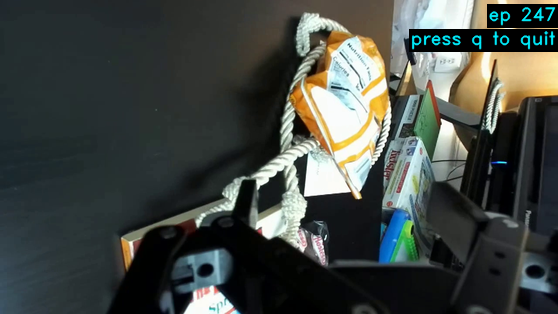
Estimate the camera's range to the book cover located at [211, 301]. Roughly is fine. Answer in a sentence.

That's 21 centimetres.

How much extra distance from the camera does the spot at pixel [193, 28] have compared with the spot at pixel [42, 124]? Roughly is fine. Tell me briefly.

Approximately 6 centimetres.

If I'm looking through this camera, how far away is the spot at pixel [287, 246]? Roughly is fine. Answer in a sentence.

It's 9 centimetres away.

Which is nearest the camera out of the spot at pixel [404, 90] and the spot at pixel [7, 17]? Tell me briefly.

Should be the spot at pixel [7, 17].

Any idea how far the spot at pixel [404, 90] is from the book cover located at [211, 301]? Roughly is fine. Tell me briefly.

Approximately 106 centimetres.

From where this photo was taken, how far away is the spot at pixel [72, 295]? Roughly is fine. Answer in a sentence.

It's about 19 centimetres away.

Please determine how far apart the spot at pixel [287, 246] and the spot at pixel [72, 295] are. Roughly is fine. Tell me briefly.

Roughly 16 centimetres.

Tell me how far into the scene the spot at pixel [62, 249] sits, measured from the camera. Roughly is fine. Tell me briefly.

About 18 centimetres.

